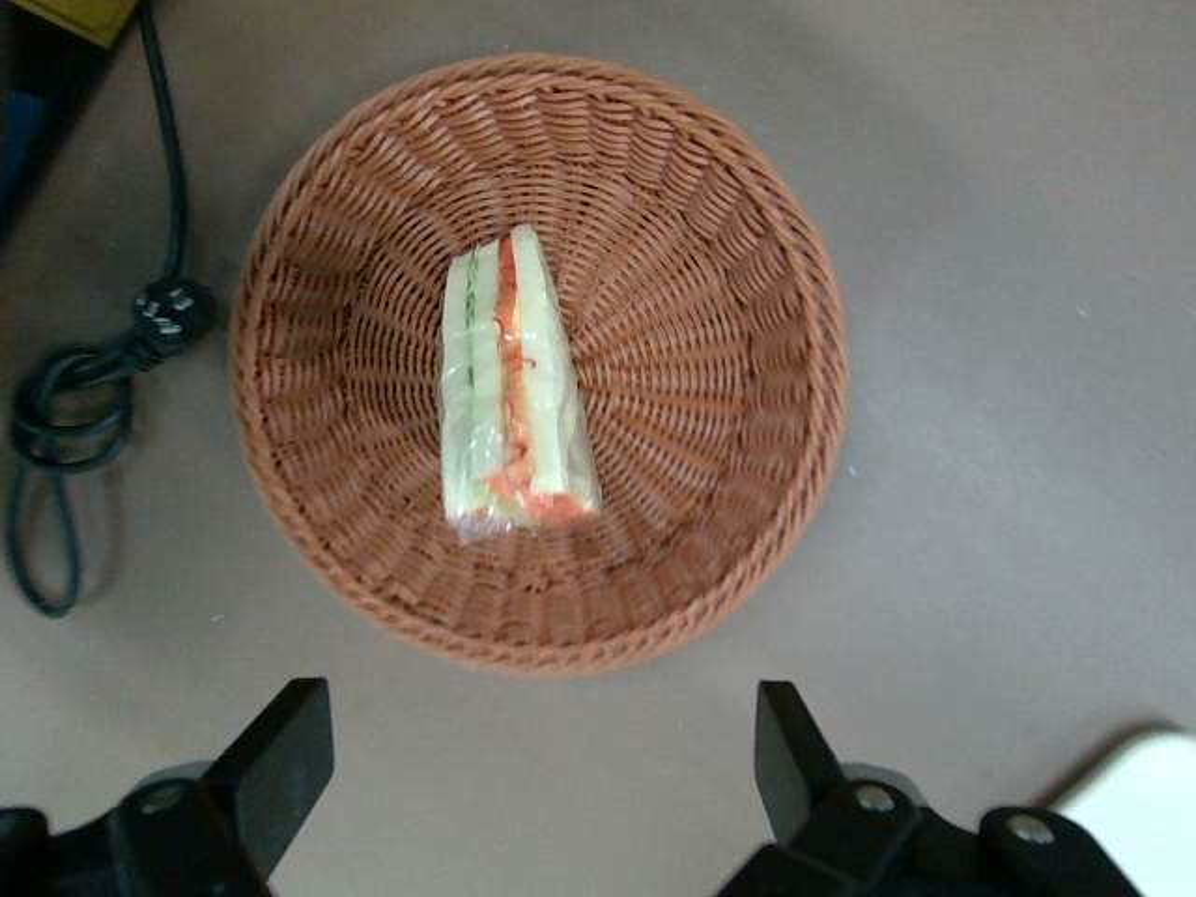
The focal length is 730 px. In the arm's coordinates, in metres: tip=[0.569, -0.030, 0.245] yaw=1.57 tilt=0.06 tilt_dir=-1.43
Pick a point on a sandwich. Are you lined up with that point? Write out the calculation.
Sandwich: at (509, 391)
Spot straight below the gripper: (598, 504)
Error right in the picture: about -0.032 m
Error up in the picture: about 0.056 m
Picture right, in the arm's axes = (cos(yaw), sin(yaw)) = (cos(1.57), sin(1.57)) = (0.001, 1.000)
Picture up, in the arm's axes = (-sin(yaw), cos(yaw)) = (-1.000, 0.001)
Move = error right * picture right + error up * picture up = -0.032 * (0.001, 1.000) + 0.056 * (-1.000, 0.001) = (-0.056, -0.032) m
New position = tip + move = (0.569, -0.030) + (-0.056, -0.032) = (0.513, -0.062) m
Length of the move = sqrt((-0.056)^2 + (-0.032)^2) = 0.064 m
Lined up (within 0.02 m)? 0.064 >= 0.02, so no
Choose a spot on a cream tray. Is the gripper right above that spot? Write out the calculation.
Cream tray: at (1144, 802)
Spot straight below the gripper: (598, 504)
Error right in the picture: about 0.310 m
Error up in the picture: about -0.196 m
Picture right, in the arm's axes = (cos(yaw), sin(yaw)) = (cos(1.57), sin(1.57)) = (0.001, 1.000)
Picture up, in the arm's axes = (-sin(yaw), cos(yaw)) = (-1.000, 0.001)
Move = error right * picture right + error up * picture up = 0.310 * (0.001, 1.000) + (-0.196) * (-1.000, 0.001) = (0.196, 0.310) m
New position = tip + move = (0.569, -0.030) + (0.196, 0.310) = (0.765, 0.280) m
Length of the move = sqrt(0.196^2 + 0.310^2) = 0.367 m
Lined up (within 0.02 m)? 0.367 >= 0.02, so no
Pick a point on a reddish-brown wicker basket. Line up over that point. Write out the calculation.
Reddish-brown wicker basket: at (748, 469)
Spot straight below the gripper: (598, 504)
Error right in the picture: about 0.074 m
Error up in the picture: about 0.008 m
Picture right, in the arm's axes = (cos(yaw), sin(yaw)) = (cos(1.57), sin(1.57)) = (0.001, 1.000)
Picture up, in the arm's axes = (-sin(yaw), cos(yaw)) = (-1.000, 0.001)
Move = error right * picture right + error up * picture up = 0.074 * (0.001, 1.000) + 0.008 * (-1.000, 0.001) = (-0.008, 0.074) m
New position = tip + move = (0.569, -0.030) + (-0.008, 0.074) = (0.561, 0.044) m
Length of the move = sqrt((-0.008)^2 + 0.074^2) = 0.074 m
Lined up already (within 0.02 m)? 0.074 >= 0.02, so no
